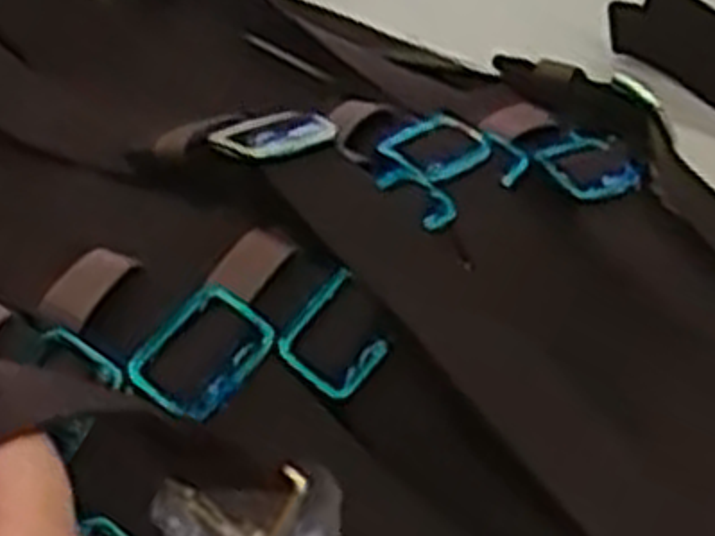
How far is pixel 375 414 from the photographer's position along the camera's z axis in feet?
1.49

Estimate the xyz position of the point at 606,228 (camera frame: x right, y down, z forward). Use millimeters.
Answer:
(101, -16, 552)

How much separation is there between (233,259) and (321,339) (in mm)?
48

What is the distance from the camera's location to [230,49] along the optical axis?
685mm

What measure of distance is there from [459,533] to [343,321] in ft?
0.27

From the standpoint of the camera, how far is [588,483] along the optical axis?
0.44 metres

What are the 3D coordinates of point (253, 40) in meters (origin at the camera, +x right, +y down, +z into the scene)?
(-0.052, -0.113, 0.689)

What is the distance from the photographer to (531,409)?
458 millimetres

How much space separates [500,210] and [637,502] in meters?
0.14

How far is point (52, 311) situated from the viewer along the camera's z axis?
458 mm

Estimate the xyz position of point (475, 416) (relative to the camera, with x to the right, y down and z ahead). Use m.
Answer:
(0.040, 0.050, 0.455)

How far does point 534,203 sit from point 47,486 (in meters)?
0.29

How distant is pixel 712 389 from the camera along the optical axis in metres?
0.49

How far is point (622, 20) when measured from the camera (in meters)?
0.67

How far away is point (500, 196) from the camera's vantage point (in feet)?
1.78

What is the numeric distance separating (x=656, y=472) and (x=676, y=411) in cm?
3.1

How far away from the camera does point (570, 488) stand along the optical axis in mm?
442
